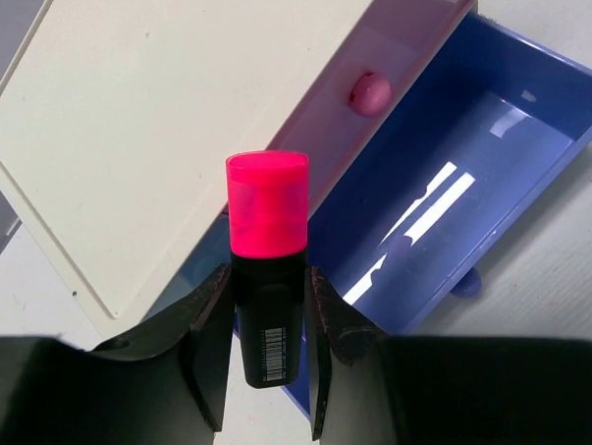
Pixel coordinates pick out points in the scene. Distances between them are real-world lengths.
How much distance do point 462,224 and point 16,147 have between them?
0.274 meters

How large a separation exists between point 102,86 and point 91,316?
109mm

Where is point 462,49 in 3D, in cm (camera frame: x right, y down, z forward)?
(10.2, -10.6, 24.0)

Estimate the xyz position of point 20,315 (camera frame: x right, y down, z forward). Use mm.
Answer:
(-320, 108, 430)

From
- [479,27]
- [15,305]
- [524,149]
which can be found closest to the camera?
[479,27]

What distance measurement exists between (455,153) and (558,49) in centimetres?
8.8

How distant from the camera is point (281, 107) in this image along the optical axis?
0.472 ft

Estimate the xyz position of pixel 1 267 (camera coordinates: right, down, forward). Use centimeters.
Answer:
(-36.1, 5.5, 45.5)

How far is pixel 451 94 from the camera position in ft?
0.894

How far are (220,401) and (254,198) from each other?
0.061 metres

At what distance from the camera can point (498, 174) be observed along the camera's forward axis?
256 mm

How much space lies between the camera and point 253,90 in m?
0.150

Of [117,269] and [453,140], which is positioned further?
[453,140]

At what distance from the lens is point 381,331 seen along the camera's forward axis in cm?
8.5

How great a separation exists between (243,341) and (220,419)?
0.132ft

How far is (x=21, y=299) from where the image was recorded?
1.421ft

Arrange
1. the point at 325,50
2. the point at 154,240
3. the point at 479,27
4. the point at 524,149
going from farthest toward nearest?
the point at 524,149 > the point at 479,27 > the point at 154,240 > the point at 325,50

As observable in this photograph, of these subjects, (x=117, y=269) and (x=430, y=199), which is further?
(x=430, y=199)

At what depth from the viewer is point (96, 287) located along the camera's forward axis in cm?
16.8

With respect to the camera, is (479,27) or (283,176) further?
(479,27)

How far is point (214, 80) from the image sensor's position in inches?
6.21

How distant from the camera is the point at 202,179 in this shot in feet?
0.505

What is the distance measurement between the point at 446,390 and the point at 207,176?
0.442ft
